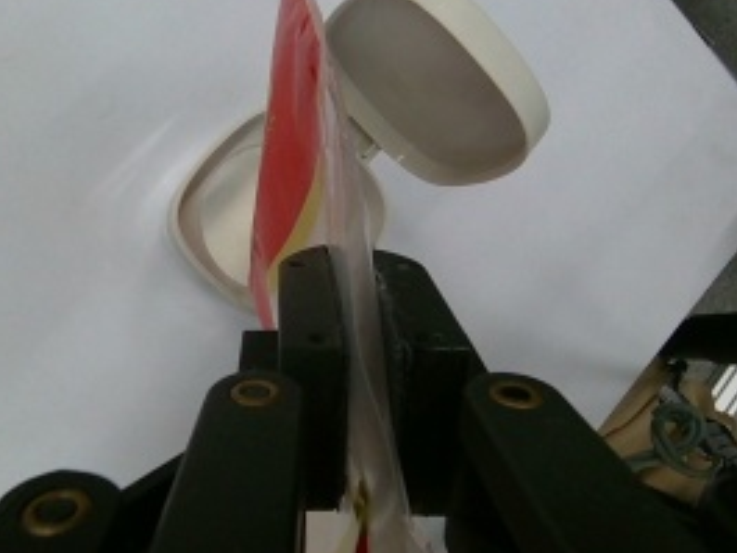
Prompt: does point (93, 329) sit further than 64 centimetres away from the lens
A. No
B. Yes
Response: A

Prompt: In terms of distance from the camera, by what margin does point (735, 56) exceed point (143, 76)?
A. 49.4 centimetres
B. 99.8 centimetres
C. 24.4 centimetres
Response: B

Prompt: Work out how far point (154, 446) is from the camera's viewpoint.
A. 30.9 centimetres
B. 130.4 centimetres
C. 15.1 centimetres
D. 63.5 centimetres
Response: A

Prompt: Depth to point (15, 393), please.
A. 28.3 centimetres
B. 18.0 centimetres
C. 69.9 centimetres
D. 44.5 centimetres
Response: A

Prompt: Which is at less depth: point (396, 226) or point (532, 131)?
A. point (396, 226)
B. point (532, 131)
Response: B

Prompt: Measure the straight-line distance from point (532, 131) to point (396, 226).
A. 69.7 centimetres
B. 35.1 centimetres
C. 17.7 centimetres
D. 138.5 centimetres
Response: C

